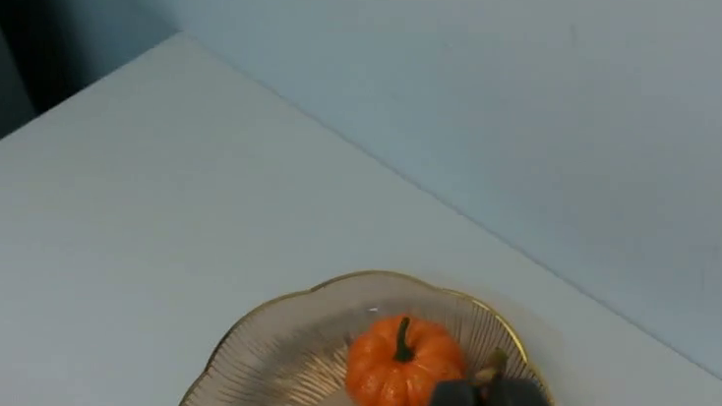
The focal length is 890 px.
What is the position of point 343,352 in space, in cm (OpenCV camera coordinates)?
(-1.3, 11.1, 66.5)

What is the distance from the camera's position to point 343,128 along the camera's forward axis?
831 mm

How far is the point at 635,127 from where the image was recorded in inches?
21.36

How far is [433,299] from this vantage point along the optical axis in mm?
659

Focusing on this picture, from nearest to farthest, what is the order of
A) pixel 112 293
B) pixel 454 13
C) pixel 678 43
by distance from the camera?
pixel 678 43 → pixel 454 13 → pixel 112 293

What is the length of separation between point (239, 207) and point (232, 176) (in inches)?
1.75

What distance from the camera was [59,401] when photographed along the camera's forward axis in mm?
686

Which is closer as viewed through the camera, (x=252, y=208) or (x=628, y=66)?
(x=628, y=66)

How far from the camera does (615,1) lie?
498mm

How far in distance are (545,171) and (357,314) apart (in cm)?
17.5

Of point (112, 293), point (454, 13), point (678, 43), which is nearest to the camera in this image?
point (678, 43)

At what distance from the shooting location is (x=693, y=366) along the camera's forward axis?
0.64 meters

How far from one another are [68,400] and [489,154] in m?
0.36

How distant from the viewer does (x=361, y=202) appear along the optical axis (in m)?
0.80

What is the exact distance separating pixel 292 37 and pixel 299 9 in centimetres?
4.2

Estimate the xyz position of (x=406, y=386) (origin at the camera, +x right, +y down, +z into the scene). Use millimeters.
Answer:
(30, 123, 592)

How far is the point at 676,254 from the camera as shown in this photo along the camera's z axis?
583mm

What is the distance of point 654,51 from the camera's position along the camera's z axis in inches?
19.55

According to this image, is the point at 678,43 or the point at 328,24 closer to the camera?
the point at 678,43

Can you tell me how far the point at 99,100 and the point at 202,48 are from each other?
0.392 feet

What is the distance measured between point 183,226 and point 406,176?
0.20 meters

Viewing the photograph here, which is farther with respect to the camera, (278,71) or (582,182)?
(278,71)

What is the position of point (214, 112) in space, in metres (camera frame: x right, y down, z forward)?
(-0.145, -0.090, 0.915)
